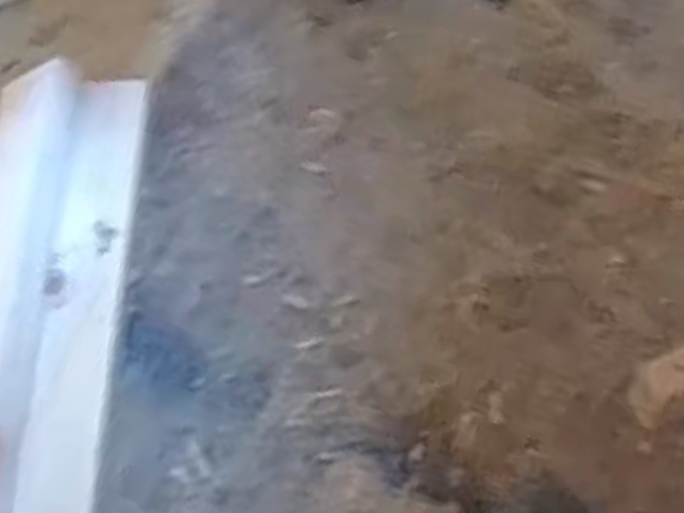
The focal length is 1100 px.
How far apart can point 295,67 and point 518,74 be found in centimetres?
17.8

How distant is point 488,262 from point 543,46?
0.650 ft

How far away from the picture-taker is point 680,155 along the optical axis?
79.9cm

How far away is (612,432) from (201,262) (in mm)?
307

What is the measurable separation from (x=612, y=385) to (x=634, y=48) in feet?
0.925

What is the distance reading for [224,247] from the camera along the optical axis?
80.0cm

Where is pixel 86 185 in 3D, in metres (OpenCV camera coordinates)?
(-0.186, -0.052, 0.805)

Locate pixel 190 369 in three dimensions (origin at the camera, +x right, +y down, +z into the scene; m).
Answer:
(-0.102, 0.075, 0.753)

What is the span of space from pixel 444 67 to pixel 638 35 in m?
0.156

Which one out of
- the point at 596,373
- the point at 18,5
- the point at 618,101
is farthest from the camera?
the point at 18,5

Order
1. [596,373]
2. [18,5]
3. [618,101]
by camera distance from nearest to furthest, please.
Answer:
[596,373] < [618,101] < [18,5]

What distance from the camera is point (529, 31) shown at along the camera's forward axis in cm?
86.8

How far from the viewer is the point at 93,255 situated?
78.1 cm

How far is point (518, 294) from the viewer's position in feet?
2.497

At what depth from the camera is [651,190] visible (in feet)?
2.590

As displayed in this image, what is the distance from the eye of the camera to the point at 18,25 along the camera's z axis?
3.113ft

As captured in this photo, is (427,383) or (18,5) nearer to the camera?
(427,383)

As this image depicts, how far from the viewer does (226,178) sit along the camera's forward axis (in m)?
0.831

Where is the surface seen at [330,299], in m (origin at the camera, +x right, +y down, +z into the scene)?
(-0.008, 0.030, 0.775)

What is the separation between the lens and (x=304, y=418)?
0.738 metres

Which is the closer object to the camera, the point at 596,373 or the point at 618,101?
the point at 596,373

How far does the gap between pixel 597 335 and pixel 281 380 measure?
215 mm
